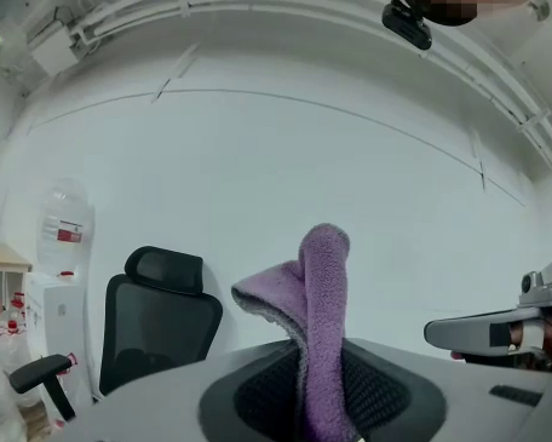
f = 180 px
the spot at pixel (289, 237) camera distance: 82.7 cm
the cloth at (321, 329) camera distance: 8.5 cm
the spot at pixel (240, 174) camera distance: 92.6 cm
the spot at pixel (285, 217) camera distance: 85.4 cm
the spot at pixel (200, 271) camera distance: 73.1 cm
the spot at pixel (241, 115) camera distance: 103.7 cm
